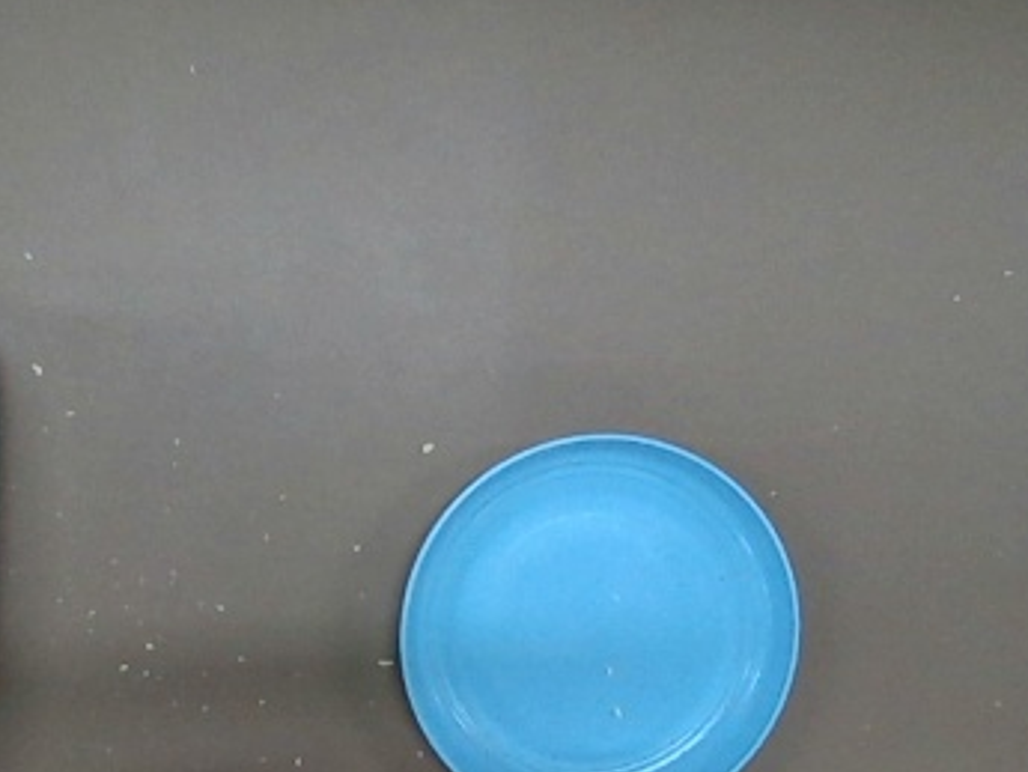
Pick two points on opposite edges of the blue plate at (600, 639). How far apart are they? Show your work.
Physical span: about 19.8 cm
Edge pixels: (400, 633), (797, 633)
Span in the image = 797 - 400 = 397 px
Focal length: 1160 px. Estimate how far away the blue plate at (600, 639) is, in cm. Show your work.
Depth = focal length * physical span / span in the image = 1160 * 19.8 / 397 = 57.9 cm
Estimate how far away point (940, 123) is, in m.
0.569
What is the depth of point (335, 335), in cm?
57.1
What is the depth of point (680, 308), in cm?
57.5
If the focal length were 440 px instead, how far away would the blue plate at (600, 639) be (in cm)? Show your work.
Depth = focal length * physical span / span in the image = 440 * 19.8 / 397 = 21.9 cm
